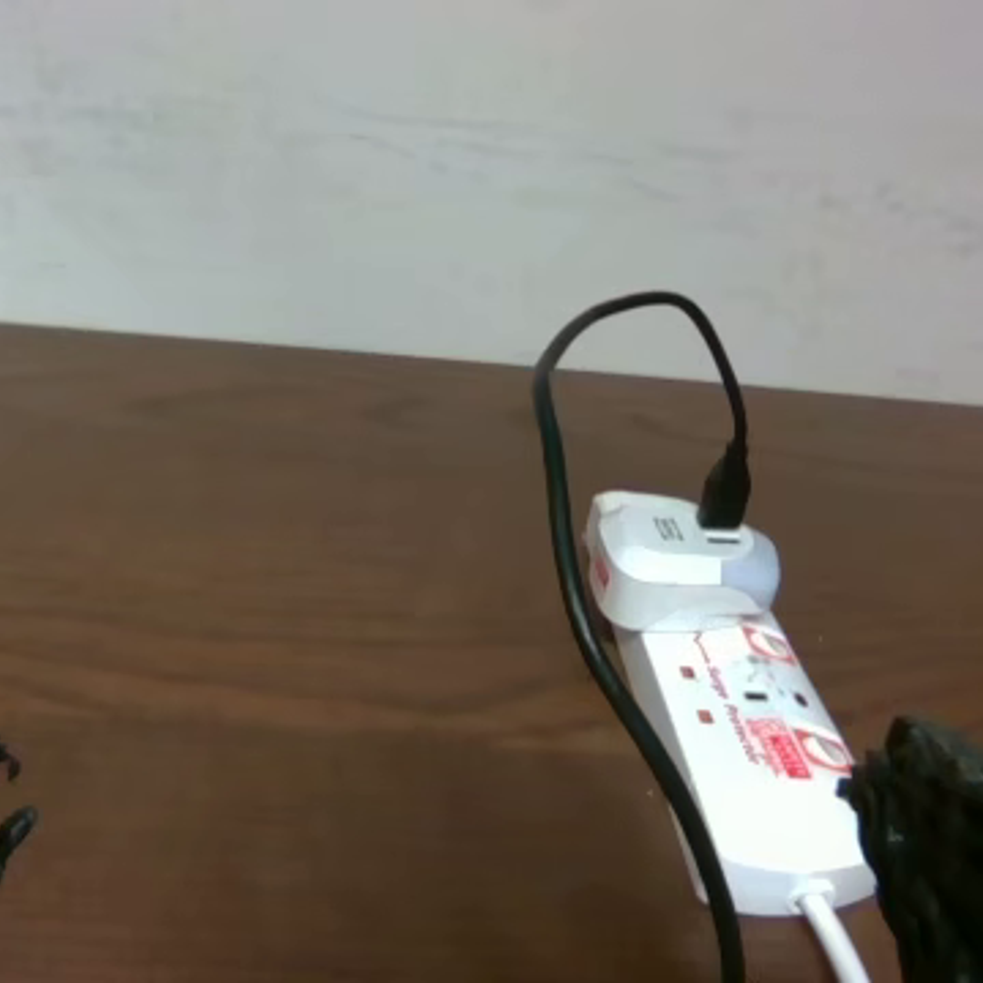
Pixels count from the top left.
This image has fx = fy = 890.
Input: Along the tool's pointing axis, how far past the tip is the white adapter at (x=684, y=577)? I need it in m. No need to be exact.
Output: Close to 0.22 meters.
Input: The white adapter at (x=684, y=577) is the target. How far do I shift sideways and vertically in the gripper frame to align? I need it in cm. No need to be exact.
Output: Go 10 centimeters right and 10 centimeters down.
